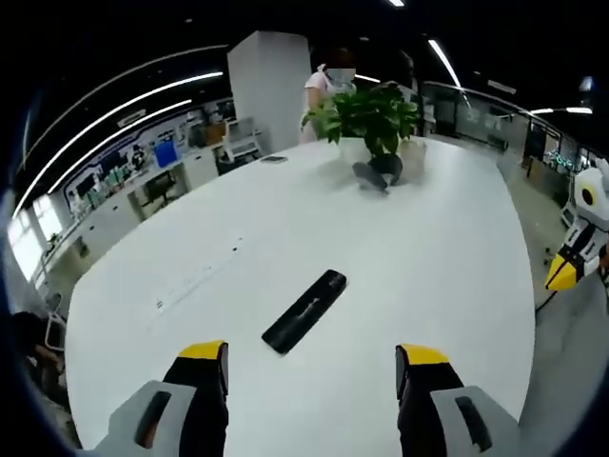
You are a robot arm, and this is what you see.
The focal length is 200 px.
**What would you say the width of the remote control is?
Options: 4 cm | 2 cm**
4 cm

**Find the distance between the remote control and the camera.
Options: 27 cm | 43 cm**
27 cm

